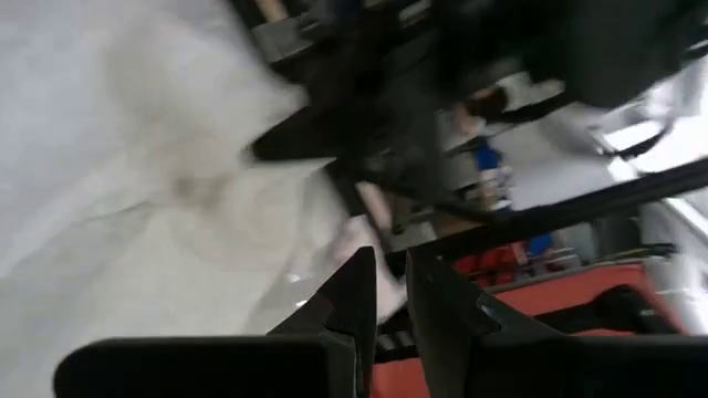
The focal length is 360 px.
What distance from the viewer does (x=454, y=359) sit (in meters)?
0.07

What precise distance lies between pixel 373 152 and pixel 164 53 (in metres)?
0.24

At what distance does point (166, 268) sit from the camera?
258 mm

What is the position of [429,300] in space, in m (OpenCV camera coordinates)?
(0.016, 0.022, 0.080)

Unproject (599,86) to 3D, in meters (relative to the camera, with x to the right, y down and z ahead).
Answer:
(0.110, -0.053, 0.162)

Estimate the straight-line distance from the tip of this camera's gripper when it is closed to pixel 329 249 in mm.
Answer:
400

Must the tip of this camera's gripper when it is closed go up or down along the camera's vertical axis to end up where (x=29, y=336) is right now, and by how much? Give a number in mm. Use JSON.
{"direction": "down", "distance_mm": 47}

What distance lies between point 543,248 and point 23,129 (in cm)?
512.1

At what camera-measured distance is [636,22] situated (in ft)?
0.49

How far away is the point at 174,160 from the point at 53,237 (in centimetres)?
11.5

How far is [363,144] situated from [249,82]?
297 mm

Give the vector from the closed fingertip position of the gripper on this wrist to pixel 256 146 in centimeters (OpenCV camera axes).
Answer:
(-7.4, -5.4, 11.6)

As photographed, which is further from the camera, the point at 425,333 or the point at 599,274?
the point at 599,274

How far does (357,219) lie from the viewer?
0.58 metres

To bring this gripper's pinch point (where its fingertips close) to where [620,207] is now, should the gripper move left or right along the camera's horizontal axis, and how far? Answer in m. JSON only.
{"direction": "right", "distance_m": 0.388}

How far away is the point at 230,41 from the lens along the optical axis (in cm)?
44.6

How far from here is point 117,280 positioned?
0.733 ft

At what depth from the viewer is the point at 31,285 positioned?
0.18 meters

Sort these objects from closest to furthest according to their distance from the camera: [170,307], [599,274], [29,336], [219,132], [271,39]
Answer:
[29,336] → [170,307] → [219,132] → [271,39] → [599,274]

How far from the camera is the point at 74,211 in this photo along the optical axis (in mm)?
213

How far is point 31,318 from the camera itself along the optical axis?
0.18 m

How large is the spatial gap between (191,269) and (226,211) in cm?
7.2

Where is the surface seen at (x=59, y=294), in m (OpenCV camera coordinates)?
(-0.162, 0.050, 0.192)

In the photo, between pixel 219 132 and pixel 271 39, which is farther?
pixel 271 39

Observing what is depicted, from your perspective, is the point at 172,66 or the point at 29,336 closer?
the point at 29,336

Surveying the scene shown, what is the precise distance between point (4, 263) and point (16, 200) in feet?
0.11

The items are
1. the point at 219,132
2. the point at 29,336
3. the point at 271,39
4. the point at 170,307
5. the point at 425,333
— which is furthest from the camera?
the point at 271,39
